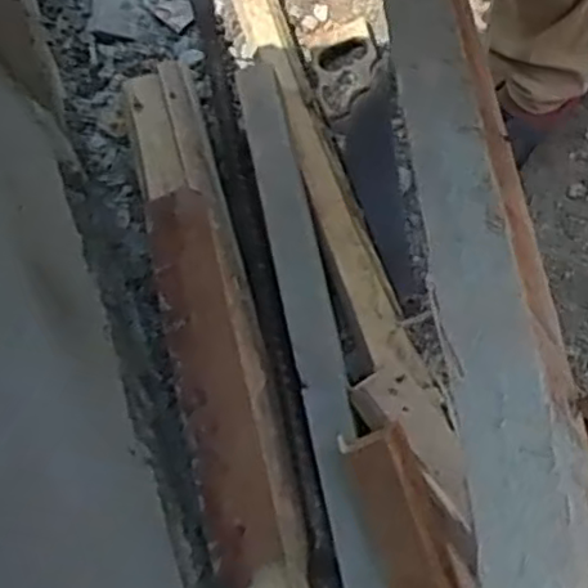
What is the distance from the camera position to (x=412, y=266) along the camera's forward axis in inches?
37.15

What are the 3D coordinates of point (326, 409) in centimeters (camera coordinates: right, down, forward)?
(3.8, 11.8, 85.4)

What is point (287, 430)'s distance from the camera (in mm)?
861

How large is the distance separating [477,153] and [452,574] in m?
0.589

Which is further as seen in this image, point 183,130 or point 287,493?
point 183,130

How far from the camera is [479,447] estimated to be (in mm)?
253

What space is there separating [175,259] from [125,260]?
12.2 centimetres

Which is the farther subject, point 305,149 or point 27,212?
point 305,149

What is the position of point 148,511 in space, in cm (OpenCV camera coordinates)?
(-11.7, 18.0, 73.3)

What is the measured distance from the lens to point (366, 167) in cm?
97.8

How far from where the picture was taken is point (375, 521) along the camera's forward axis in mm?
792

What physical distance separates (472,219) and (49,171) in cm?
59.7

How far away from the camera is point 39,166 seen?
0.776m

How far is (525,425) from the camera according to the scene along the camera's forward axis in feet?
0.813

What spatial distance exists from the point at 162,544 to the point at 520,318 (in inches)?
21.35

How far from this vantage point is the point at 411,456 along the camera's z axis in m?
0.792

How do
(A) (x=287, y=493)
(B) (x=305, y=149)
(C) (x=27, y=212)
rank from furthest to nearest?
(B) (x=305, y=149)
(A) (x=287, y=493)
(C) (x=27, y=212)

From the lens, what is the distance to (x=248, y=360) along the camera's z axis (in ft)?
2.976

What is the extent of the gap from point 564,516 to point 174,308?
702mm

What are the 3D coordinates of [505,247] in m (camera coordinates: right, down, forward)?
(0.077, -0.016, 0.277)

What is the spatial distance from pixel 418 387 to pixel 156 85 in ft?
1.675

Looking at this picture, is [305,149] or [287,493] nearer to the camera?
[287,493]

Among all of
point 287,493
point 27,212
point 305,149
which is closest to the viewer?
point 27,212
